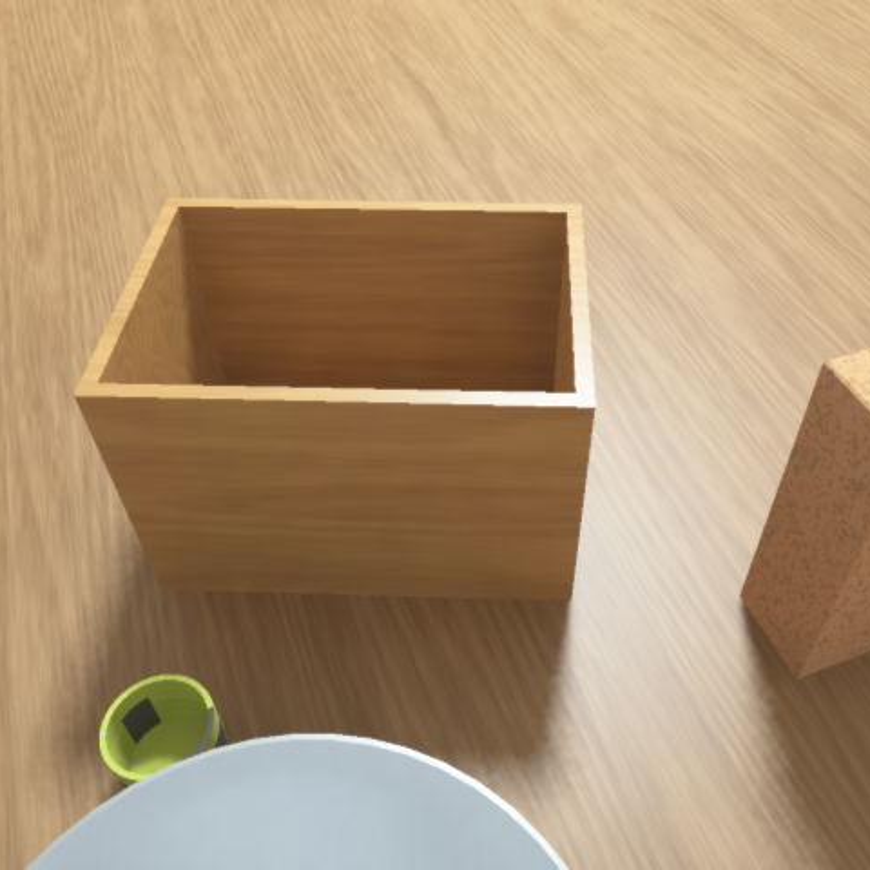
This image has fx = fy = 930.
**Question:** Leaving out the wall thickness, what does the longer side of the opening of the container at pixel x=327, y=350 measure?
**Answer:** 14 centimeters

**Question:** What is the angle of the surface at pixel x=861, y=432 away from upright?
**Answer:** 0°

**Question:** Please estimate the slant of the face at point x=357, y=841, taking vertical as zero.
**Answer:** 31°

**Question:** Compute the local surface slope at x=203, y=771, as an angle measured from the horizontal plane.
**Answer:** 75°

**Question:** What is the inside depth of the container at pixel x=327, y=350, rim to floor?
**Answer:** 10 centimeters

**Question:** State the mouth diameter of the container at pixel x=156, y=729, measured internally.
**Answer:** 3 centimeters

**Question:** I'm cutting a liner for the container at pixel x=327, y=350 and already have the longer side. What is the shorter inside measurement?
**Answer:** 10 centimeters

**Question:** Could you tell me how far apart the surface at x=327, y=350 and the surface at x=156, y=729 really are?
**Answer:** 16 centimeters

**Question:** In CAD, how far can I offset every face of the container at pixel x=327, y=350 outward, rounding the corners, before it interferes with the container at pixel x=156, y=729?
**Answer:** 5 centimeters

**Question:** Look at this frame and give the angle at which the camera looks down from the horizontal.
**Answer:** 47°

